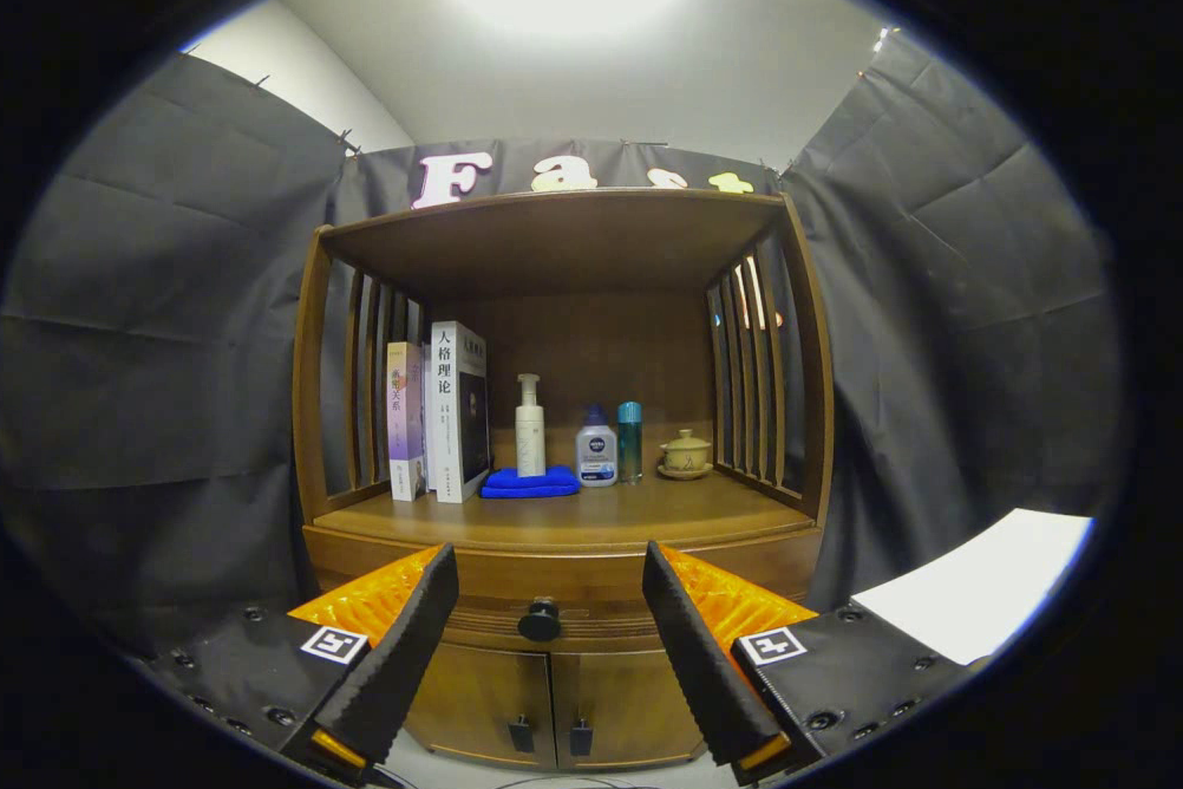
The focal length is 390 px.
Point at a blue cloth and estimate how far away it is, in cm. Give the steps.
Position in the image: (507, 486)
Edge pixels: (484, 483), (577, 481)
Size in pixels = sqrt((577 - 484)^2 + (483 - 481)^2) = 93 px
Real size: about 12.8 cm
Distance = focal length * real size / size in pixels = 390 * 12.8 / 93 = 53.7 cm
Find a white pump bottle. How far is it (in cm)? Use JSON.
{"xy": [528, 415], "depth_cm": 57.7}
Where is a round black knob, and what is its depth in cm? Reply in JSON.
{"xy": [537, 625], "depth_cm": 26.6}
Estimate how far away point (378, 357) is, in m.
0.518
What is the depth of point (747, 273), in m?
0.477
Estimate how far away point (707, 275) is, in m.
0.581
